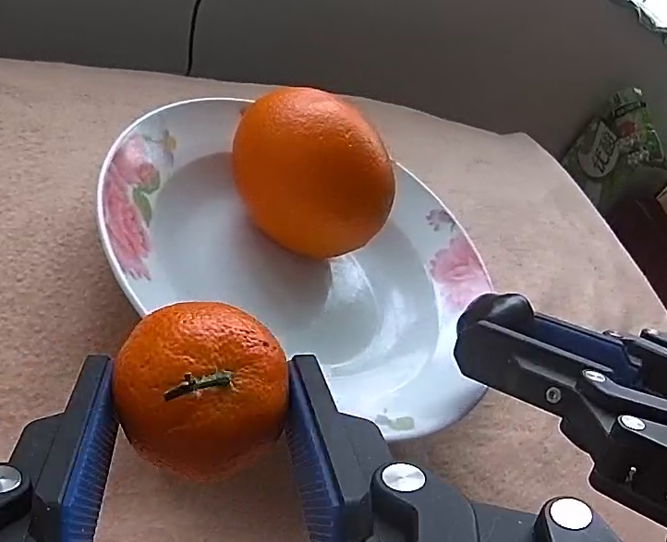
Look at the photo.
At which pixel can you see a large orange, and how far away, in cm?
x=312, y=171, 21.6 cm
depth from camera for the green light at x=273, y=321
I don't see a green light.
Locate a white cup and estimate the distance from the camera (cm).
No white cup in view, so I can't say.
If I'm looking through this camera, how far away is the surface at x=303, y=327?
23.0 cm, roughly.
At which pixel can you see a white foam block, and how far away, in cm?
This image doesn't seem to have a white foam block in it.
Does the photo show a flowered white plate? Return a boolean.
true
Give the depth of the surface at x=186, y=341 relative to the camera.
Maybe 10.3 cm.
